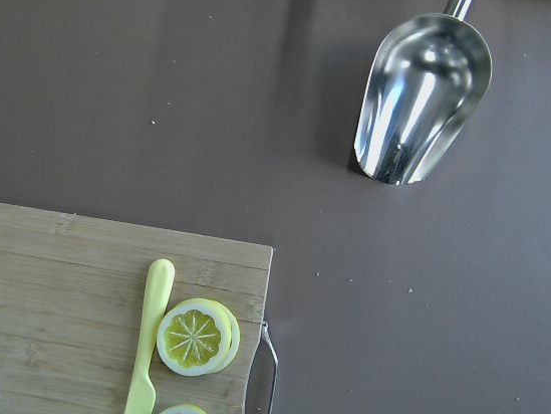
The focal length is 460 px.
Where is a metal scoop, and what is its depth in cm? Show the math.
Location: (430, 77)
Edges: (390, 34), (482, 95)
Size in the image = √((482 − 390)² + (95 − 34)²) = 110 px
Physical size ≈ 9.5 cm
Depth = focal length × physical size ÷ size in the image = 460 × 9.5 ÷ 110 = 39.7 cm
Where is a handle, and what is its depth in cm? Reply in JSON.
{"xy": [459, 5], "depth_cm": 39.7}
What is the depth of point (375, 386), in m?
0.393
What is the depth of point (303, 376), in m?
0.397
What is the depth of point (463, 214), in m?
0.415
